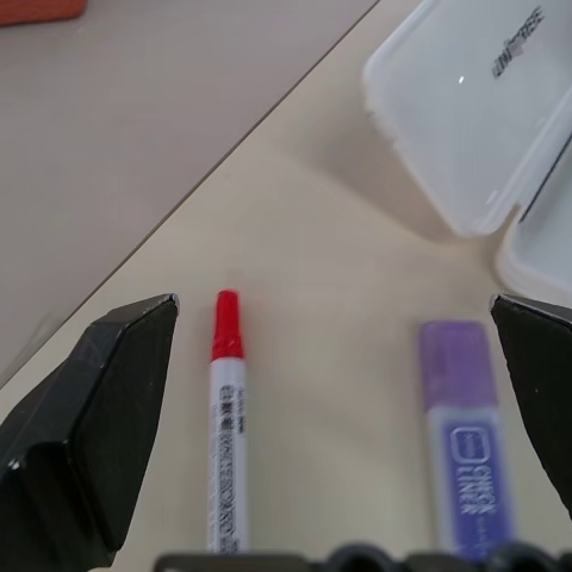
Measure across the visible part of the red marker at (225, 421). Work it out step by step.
Actual size ~ 1.2 cm
Opposite edges: (211, 421), (244, 421)
Apparent size = 244 - 211 = 33 px
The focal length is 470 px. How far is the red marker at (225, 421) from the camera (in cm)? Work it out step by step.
Depth = focal length * actual size / apparent size = 470 * 1.2 / 33 = 17.1 cm
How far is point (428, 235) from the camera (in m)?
0.216
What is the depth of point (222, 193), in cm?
24.1
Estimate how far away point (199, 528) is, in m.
0.166
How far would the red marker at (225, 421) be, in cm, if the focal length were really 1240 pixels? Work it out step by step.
Depth = focal length * actual size / apparent size = 1240 * 1.2 / 33 = 45.1 cm
